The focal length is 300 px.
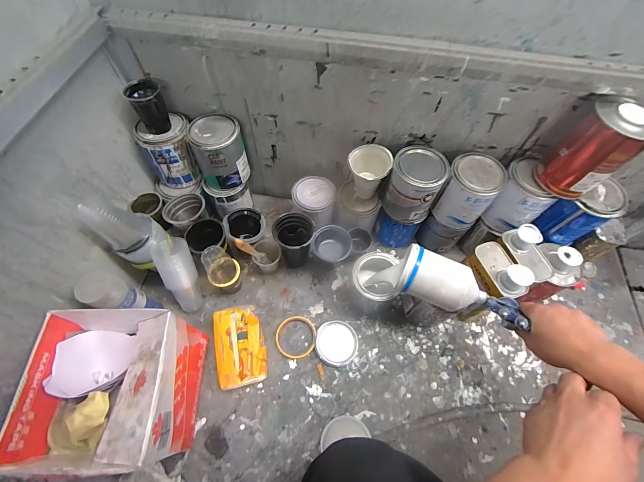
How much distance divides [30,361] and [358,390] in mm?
581

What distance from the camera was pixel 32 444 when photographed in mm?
466

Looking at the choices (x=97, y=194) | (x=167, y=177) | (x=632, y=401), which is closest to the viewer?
(x=632, y=401)

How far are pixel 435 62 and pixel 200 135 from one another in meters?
0.46

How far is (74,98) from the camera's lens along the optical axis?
19.34 inches

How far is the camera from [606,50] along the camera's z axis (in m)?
0.44

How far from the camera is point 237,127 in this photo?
62.4 centimetres

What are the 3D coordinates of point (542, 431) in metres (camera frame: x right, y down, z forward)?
(0.222, 0.192, 0.299)

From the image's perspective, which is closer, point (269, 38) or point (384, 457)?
point (384, 457)

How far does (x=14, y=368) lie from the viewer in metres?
0.46

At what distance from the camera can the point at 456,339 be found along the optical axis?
0.69 metres

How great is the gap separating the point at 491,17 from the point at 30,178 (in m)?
0.71

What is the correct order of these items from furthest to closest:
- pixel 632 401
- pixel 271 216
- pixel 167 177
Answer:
pixel 271 216 > pixel 167 177 > pixel 632 401

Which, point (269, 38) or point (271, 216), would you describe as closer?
point (269, 38)

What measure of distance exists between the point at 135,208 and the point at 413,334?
694 millimetres

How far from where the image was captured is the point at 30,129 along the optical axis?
1.388 feet

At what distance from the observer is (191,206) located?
0.72 metres

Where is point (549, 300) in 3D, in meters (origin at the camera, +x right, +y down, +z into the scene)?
(0.576, 0.151, 0.751)

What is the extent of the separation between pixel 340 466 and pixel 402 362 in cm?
37.2

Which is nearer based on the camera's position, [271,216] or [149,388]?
[149,388]

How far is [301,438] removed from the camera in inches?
23.52

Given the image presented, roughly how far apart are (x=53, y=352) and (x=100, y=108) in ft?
1.44

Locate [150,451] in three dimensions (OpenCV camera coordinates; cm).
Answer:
(-24.7, 30.3, 42.6)
